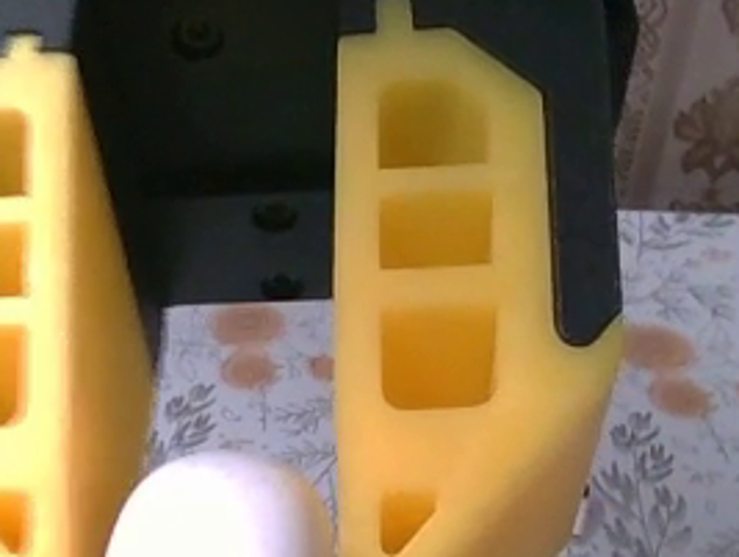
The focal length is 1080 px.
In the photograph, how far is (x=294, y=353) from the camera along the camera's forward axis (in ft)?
1.78

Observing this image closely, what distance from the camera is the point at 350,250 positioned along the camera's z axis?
106mm

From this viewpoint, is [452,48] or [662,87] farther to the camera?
[662,87]

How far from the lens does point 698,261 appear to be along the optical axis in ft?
2.10

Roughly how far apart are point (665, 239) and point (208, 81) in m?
0.55

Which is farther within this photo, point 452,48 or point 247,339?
point 247,339

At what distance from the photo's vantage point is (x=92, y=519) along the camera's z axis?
9.9 centimetres

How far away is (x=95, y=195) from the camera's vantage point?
115 mm

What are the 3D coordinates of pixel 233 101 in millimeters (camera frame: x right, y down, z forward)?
(-18, -23, 144)

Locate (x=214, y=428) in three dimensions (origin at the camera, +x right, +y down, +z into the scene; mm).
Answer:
(-71, 68, 490)

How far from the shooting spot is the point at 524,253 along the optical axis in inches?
4.14

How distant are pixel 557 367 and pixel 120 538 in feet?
0.14

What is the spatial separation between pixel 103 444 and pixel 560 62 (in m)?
0.06

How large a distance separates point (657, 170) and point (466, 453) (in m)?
0.70

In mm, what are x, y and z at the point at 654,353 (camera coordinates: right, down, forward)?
(139, 38, 563)

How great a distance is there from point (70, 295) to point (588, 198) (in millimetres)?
50

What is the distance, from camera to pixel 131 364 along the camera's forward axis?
0.12 meters

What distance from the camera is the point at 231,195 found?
0.500 feet

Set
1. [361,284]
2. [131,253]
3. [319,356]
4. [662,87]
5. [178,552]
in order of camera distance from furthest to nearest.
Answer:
[662,87], [319,356], [131,253], [361,284], [178,552]

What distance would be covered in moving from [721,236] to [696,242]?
18mm

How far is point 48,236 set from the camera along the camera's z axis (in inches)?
4.11

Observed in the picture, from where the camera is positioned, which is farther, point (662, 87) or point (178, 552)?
point (662, 87)

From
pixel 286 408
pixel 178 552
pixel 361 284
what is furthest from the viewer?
pixel 286 408
